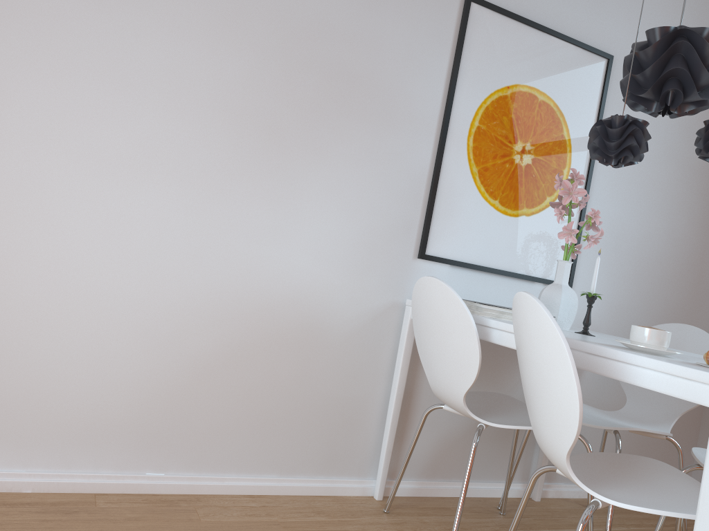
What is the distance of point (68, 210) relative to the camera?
188cm

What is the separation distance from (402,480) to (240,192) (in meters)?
1.30

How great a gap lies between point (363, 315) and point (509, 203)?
79 centimetres

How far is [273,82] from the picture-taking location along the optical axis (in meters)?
2.11

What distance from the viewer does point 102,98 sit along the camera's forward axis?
1894 millimetres

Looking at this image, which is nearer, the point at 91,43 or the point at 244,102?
the point at 91,43

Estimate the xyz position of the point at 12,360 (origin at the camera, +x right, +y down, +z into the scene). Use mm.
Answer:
(-972, 306, 1841)

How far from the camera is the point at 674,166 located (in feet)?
9.66

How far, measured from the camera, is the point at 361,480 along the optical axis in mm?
2343

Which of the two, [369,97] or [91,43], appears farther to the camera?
[369,97]

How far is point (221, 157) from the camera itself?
2.06 meters

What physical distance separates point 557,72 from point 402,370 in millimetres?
1423

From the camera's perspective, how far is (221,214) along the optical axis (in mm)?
2068

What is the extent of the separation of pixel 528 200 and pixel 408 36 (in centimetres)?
84

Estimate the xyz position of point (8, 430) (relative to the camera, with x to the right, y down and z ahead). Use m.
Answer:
(-0.99, 0.52, 1.85)

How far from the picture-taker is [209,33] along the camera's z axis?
6.61ft

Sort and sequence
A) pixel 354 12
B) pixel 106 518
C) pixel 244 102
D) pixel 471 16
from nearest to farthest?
pixel 106 518, pixel 244 102, pixel 354 12, pixel 471 16

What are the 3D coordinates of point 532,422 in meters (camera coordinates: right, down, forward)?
(0.51, 0.43, 1.59)

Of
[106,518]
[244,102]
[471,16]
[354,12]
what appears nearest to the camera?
[106,518]

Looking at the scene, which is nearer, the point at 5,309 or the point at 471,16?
the point at 5,309

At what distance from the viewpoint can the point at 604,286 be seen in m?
2.81

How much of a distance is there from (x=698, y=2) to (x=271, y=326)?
8.43 feet

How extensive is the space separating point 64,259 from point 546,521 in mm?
2039
